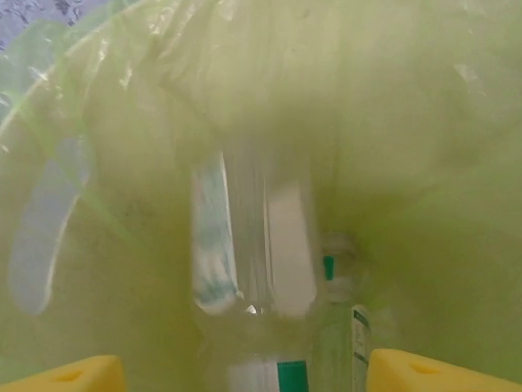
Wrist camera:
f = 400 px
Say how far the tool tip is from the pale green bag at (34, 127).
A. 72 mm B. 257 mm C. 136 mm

C.

